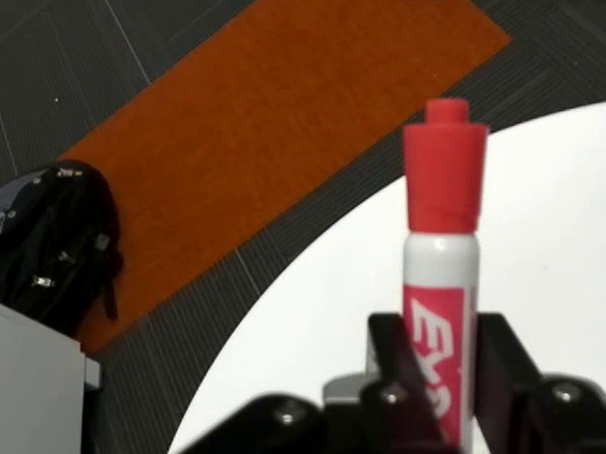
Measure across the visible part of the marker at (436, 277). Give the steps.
Real size ~ 1.6 cm
Edges: (404, 276), (478, 279)
Size in pixels = sqrt((478 - 404)**2 + (279 - 276)**2) = 74 px
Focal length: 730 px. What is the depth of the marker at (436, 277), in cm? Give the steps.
Depth = focal length * real size / size in pixels = 730 * 1.6 / 74 = 15.8 cm
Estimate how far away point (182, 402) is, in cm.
139.4
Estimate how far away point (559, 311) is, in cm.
42.0
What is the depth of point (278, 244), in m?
1.458
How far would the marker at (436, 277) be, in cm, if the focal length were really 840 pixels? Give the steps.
Depth = focal length * real size / size in pixels = 840 * 1.6 / 74 = 18.2 cm
